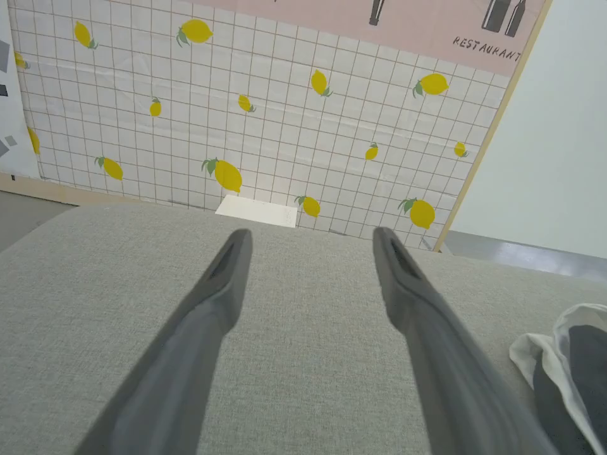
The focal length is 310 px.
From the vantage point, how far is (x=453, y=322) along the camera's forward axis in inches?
3.36

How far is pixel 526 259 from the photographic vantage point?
4.029 feet

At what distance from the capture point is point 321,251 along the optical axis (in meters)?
0.394

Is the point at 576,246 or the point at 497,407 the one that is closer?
the point at 497,407

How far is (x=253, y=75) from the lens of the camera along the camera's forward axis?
0.768 metres

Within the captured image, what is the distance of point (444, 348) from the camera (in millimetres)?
82

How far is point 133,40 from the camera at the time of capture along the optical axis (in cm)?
72.9

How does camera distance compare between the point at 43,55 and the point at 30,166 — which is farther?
the point at 30,166

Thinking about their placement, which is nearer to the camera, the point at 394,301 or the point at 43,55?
the point at 394,301

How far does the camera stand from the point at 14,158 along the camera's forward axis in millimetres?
898

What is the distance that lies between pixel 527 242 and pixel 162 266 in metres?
1.346

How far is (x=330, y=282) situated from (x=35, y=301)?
0.267m

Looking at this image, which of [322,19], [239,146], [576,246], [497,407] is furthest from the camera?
[576,246]

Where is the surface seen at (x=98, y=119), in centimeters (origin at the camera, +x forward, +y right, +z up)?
(83.3, -56.9, 30.0)

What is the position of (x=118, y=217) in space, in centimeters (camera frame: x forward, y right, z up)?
(39.2, -23.8, 1.3)

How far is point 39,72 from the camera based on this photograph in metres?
0.769

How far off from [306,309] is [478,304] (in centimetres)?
20.0

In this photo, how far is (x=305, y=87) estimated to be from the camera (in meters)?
0.781

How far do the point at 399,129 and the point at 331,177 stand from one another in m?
0.224

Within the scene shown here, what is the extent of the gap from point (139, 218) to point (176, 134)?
1.766 feet

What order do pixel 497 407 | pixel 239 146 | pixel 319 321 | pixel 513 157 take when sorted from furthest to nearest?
pixel 513 157 → pixel 239 146 → pixel 319 321 → pixel 497 407

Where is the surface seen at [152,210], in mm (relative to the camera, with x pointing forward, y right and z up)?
(421, -208, 24)

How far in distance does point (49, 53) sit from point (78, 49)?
83mm
